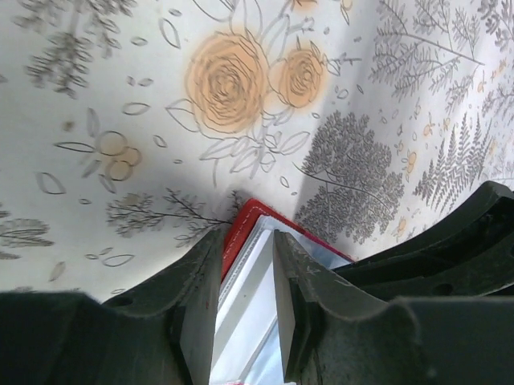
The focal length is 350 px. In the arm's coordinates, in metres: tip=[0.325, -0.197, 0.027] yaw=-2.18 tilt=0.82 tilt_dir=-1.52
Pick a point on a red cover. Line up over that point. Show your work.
Red cover: pixel (254, 208)
Spot straight below the gripper: (229, 227)
Gap right in the image ~ 0.013 m
Gap up in the image ~ 0.006 m
Image right, in the arm's axes = (cos(yaw), sin(yaw)) = (cos(-2.18), sin(-2.18)) = (-0.572, -0.820)
Image up, in the arm's axes = (-sin(yaw), cos(yaw)) = (0.820, -0.572)
Move = gap right * image right + gap up * image up = 0.013 * (-0.572, -0.820) + 0.006 * (0.820, -0.572) = (-0.003, -0.014) m
Target = tip + move = (0.325, -0.197) + (-0.003, -0.014) = (0.322, -0.211) m
Distance to move = sqrt((-0.003)**2 + (-0.014)**2) = 0.014 m
Lined up already (within 0.02 m)? 0.014 < 0.02, so yes
